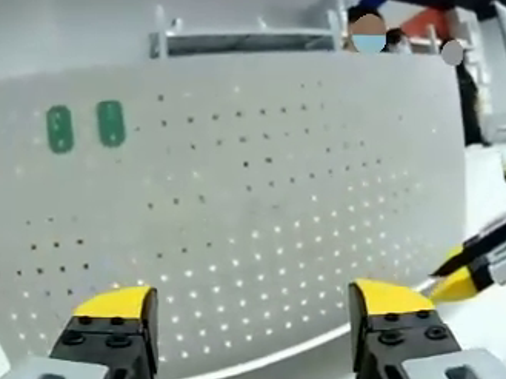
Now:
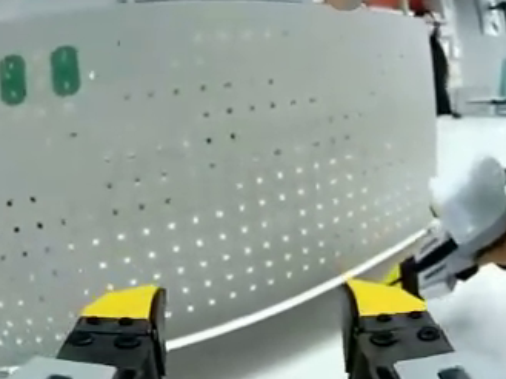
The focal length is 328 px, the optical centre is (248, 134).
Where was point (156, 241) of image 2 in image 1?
[197, 281]
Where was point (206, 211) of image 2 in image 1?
[246, 254]
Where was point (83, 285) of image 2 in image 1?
hidden
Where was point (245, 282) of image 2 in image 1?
[281, 320]
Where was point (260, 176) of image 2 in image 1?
[297, 220]
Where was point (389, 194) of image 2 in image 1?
[420, 232]
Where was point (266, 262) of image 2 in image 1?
[302, 301]
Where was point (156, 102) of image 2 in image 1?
[198, 153]
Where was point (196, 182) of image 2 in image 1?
[235, 227]
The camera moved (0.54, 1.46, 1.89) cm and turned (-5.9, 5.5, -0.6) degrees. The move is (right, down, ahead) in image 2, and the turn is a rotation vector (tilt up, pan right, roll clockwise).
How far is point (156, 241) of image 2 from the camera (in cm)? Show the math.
In image 1: (197, 281)
Lens distortion: too large to triangulate
Depth ≈ 30.4 cm
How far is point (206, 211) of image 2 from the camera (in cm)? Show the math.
In image 1: (246, 254)
Lens distortion: too large to triangulate
Depth ≈ 32.5 cm
